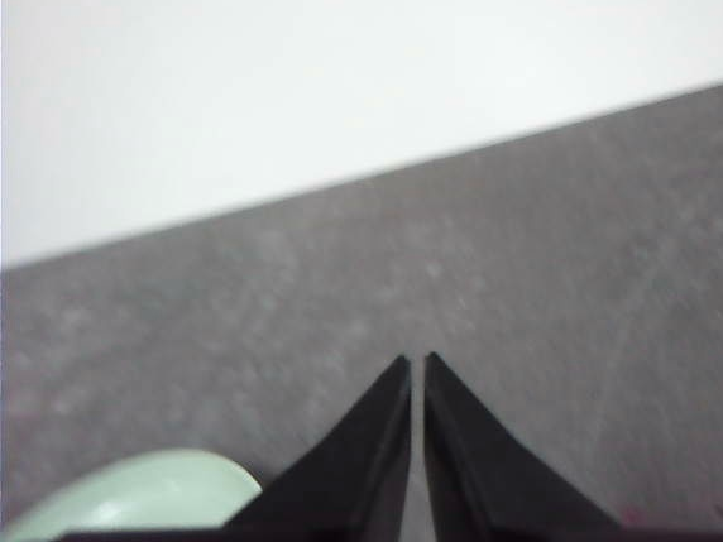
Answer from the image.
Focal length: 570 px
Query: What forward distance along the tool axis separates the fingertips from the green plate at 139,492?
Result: 6.2 inches.
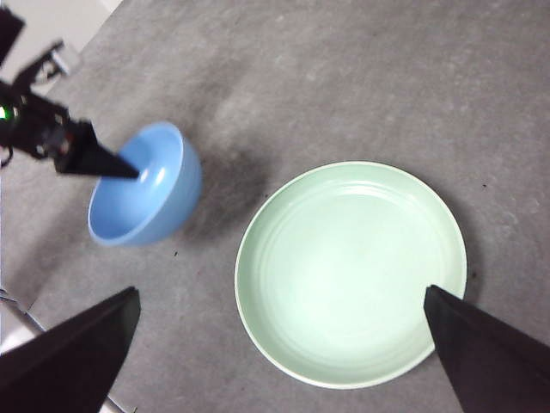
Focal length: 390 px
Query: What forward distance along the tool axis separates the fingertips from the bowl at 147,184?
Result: 12.7 inches.
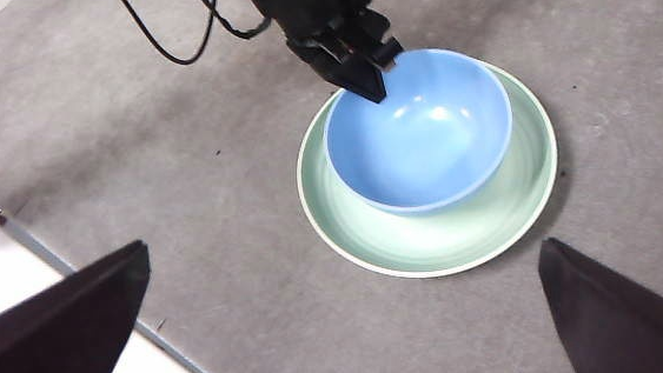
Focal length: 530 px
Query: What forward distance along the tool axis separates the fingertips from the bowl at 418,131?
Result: 12.0 inches.
